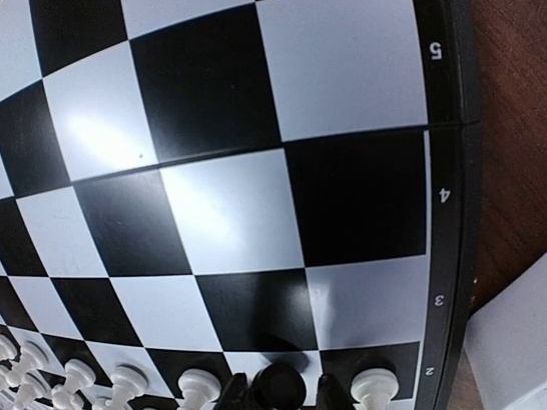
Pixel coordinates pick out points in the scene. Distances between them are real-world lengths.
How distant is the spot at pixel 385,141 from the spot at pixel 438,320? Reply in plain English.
Somewhere around 2.2 in.
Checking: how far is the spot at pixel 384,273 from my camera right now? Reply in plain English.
3.3 in, roughly.
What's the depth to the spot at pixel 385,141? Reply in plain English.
The depth is 2.8 in.
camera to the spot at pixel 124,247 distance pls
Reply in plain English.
Estimated at 3.7 in.
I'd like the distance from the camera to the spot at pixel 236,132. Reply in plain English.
Estimated at 3.0 in.
